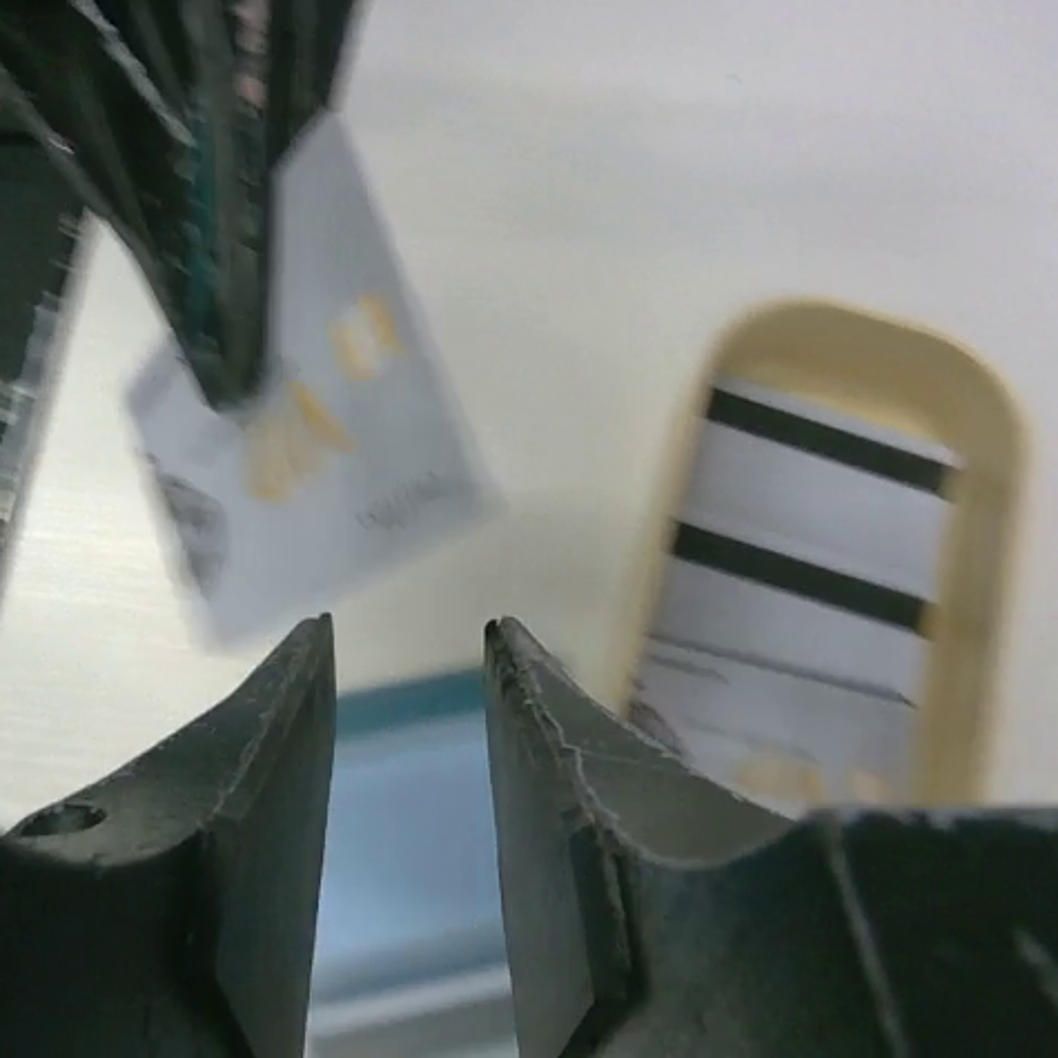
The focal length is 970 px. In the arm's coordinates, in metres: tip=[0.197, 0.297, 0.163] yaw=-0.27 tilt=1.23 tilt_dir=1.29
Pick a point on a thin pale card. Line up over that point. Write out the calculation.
Thin pale card: pixel (328, 479)
Spot straight below the gripper: (395, 749)
Gap right in the image ≈ -0.012 m
Gap up in the image ≈ 0.018 m
Image right, in the arm's axes = (cos(yaw), sin(yaw)) = (cos(-0.27), sin(-0.27)) = (0.964, -0.267)
Image up, in the arm's axes = (-sin(yaw), cos(yaw)) = (0.267, 0.964)
Move = gap right × image right + gap up × image up = -0.012 × (0.964, -0.267) + 0.018 × (0.267, 0.964) = (-0.007, 0.021) m
New position = tip + move = (0.197, 0.297) + (-0.007, 0.021) = (0.190, 0.318) m
Distance to move = √((-0.007)² + 0.021²) = 0.022 m
Lined up before the move (within 0.02 m)? 0.022 ≥ 0.02, so no
